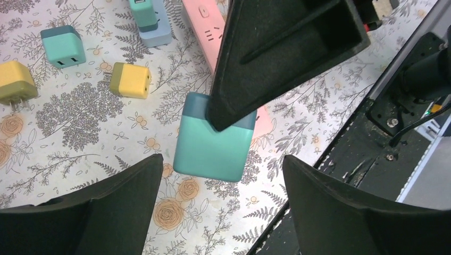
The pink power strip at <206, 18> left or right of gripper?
Left.
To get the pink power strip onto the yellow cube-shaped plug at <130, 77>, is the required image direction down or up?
Down.
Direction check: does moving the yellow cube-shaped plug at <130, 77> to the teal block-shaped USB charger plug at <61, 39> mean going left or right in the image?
Left.
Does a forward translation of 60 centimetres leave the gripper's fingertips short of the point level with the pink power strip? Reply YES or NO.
NO.
